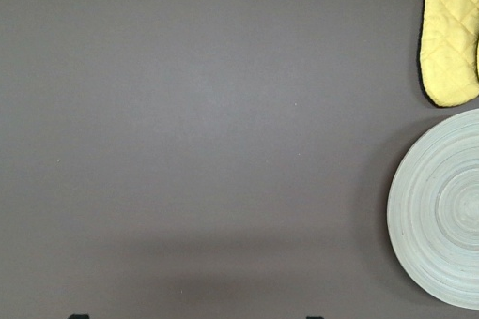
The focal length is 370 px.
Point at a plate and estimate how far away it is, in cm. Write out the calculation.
Location: (455, 195)
Edge pixels: (453, 116), (453, 304)
Size in pixels = 304 - 116 = 188 px
Real size ~ 27.8 cm
Distance = focal length * real size / size in pixels = 370 * 27.8 / 188 = 54.7 cm
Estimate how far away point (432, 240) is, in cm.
54.3
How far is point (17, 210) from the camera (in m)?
0.57
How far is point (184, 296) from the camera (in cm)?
57.4
